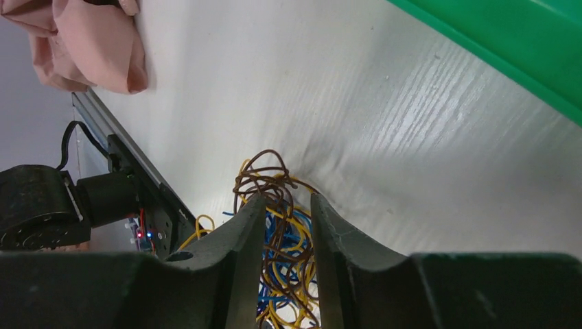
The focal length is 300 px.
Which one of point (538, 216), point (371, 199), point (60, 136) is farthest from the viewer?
point (60, 136)

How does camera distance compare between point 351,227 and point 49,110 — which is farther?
point 49,110

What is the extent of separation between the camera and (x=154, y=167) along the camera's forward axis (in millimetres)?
363

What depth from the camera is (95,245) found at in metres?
0.69

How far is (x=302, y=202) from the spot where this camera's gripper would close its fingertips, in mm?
50

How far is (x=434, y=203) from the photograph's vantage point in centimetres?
13.9

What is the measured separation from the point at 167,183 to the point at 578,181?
0.35 metres

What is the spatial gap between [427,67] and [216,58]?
160 millimetres

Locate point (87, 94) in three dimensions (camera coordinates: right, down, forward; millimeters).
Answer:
(-340, -120, 495)

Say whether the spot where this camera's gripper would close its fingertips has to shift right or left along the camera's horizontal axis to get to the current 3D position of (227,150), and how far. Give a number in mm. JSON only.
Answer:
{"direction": "left", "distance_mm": 50}

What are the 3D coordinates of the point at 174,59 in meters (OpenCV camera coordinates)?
(-0.107, -0.098, 0.274)

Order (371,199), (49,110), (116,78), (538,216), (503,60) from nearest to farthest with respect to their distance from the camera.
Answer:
(503,60), (538,216), (371,199), (116,78), (49,110)

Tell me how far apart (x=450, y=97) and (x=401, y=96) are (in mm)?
21

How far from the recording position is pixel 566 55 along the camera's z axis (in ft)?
0.23

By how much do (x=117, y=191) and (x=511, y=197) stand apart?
37.8 centimetres

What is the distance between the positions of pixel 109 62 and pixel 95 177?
14.6 centimetres

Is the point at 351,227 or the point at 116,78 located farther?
the point at 116,78

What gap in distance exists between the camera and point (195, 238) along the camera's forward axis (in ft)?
1.04

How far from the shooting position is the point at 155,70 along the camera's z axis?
30.6cm

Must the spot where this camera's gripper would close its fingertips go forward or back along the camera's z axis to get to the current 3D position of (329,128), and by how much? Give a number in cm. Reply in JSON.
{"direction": "forward", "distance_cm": 2.2}

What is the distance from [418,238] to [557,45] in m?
0.10

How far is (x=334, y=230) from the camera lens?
0.09 meters

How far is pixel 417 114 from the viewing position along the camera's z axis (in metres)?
0.14

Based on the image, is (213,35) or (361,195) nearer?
(361,195)

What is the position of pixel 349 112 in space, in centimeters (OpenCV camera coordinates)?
(3.2, -2.9, 16.0)

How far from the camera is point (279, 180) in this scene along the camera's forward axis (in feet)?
0.65

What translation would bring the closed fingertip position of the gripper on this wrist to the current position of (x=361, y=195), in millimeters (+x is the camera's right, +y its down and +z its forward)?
(42, 0, 16)
